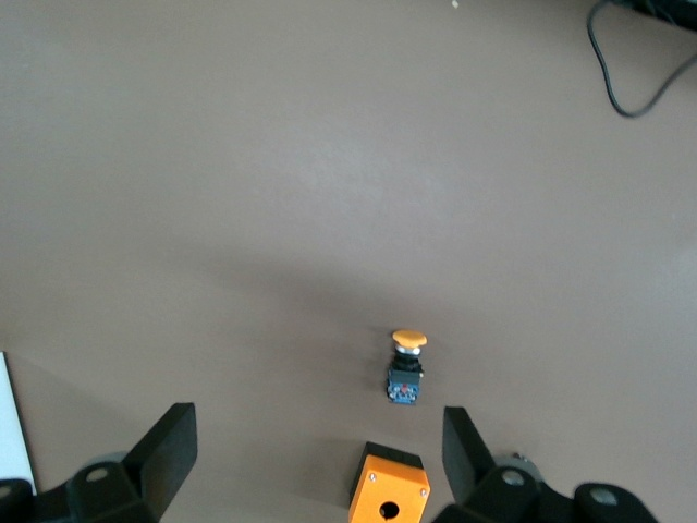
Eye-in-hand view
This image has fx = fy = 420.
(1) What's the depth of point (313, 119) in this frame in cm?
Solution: ~47.6 cm
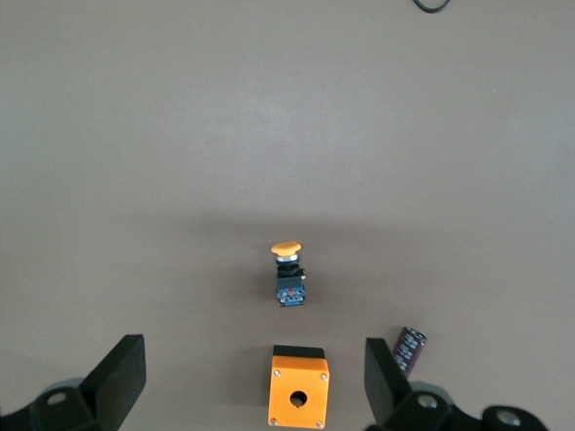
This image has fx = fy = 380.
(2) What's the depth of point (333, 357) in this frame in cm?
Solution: ~52.9 cm
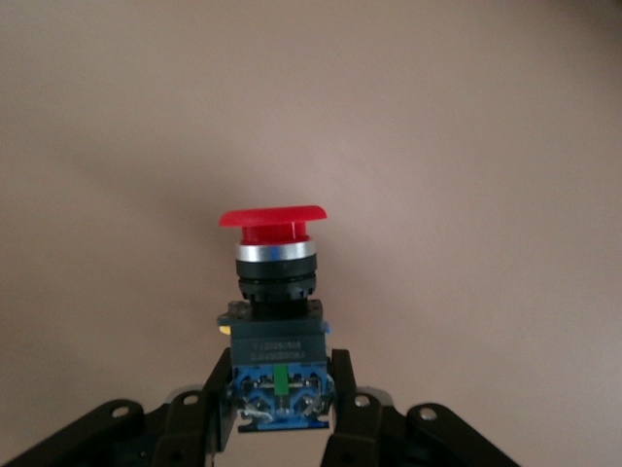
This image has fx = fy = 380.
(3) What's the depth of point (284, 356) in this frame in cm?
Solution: ~12.7 cm
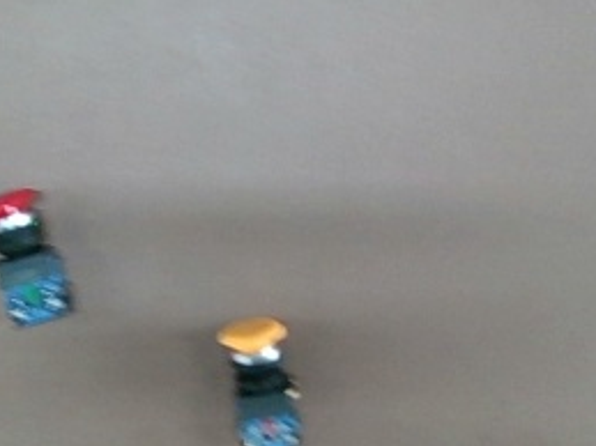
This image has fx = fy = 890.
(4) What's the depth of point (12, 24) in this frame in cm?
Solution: ~52.3 cm
